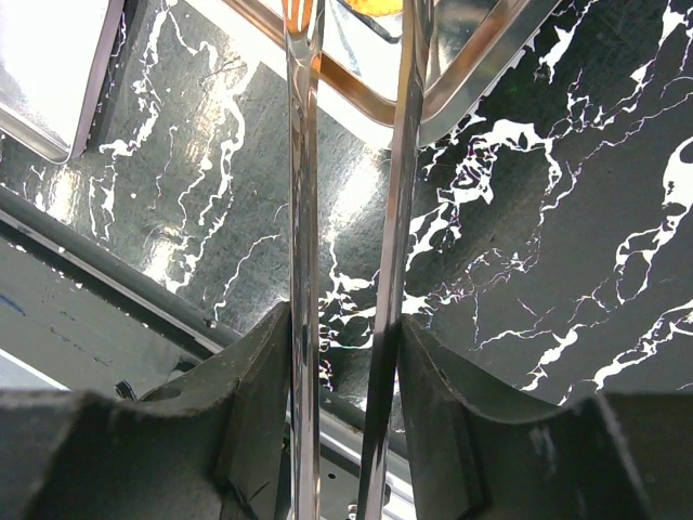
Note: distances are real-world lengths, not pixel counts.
Q: What distance separates the spot at pixel 264,238 from the spot at pixel 485,327? No need to be exact. Write numbers in words.
A: fifteen centimetres
Q: Is the spot at pixel 214,64 less than 10 centimetres out from the lens?
A: nope
Q: How much more distant from the viewpoint is the spot at pixel 264,238 than the spot at pixel 354,33? No need to be exact. Write numbers in words.
A: six centimetres
